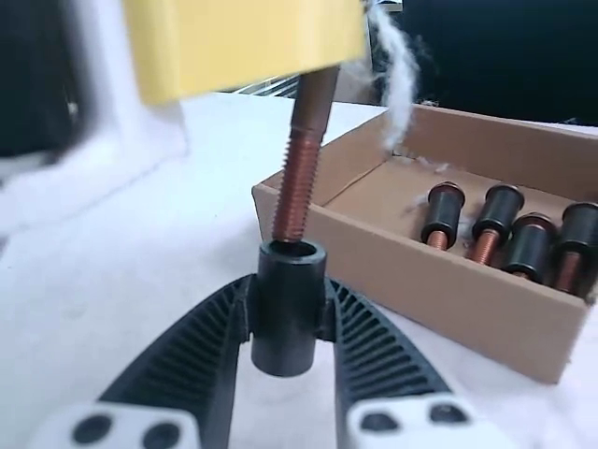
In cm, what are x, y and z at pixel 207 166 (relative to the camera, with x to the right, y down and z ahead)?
(-8.2, -4.9, 35.3)

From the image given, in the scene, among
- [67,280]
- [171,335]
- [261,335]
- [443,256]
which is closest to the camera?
[171,335]

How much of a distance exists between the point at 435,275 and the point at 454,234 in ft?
0.21

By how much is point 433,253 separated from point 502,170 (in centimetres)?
15.3

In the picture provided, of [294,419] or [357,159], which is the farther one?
[357,159]

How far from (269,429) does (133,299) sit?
10.9 cm

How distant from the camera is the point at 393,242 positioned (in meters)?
0.17

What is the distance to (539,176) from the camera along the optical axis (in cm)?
27.0

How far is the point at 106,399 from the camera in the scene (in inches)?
3.06

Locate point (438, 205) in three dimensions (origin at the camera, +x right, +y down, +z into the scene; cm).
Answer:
(7.5, -1.1, 23.9)

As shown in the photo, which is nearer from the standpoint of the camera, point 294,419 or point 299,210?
point 299,210

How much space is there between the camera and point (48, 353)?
194 millimetres

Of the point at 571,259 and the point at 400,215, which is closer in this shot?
the point at 571,259

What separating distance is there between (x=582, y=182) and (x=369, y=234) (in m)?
0.16

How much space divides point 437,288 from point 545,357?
44 mm

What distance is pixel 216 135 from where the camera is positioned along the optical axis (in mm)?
411

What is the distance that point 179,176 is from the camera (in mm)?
339

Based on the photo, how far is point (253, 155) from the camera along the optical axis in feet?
1.19

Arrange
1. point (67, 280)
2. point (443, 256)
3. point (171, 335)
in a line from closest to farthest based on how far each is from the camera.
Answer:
1. point (171, 335)
2. point (443, 256)
3. point (67, 280)

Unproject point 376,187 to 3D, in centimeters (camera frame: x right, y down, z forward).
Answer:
(4.8, -2.6, 29.1)

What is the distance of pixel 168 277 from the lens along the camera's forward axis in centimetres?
23.4

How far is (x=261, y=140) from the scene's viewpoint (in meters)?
0.39

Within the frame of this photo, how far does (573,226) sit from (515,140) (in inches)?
3.21
